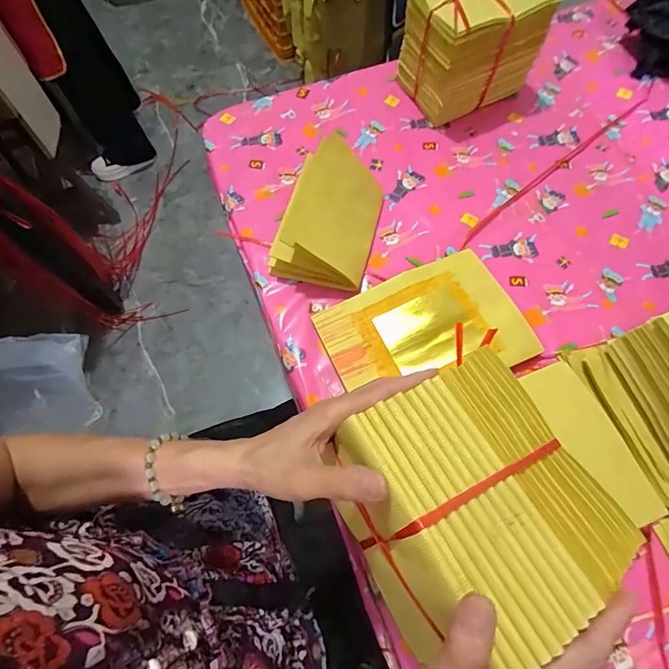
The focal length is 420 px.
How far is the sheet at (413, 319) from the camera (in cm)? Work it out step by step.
Endpoints: (336, 372), (509, 297)
Real size ~ 22.6 cm
Apparent size = sqrt((509 - 336)**2 + (372 - 297)**2) = 189 px
Depth = focal length * real size / apparent size = 420 * 22.6 / 189 = 50.2 cm
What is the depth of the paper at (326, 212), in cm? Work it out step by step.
Endpoints: (336, 132), (291, 279)
Real size ~ 19.2 cm
Apparent size = sqrt((336 - 291)**2 + (279 - 132)**2) = 154 px
Depth = focal length * real size / apparent size = 420 * 19.2 / 154 = 52.4 cm
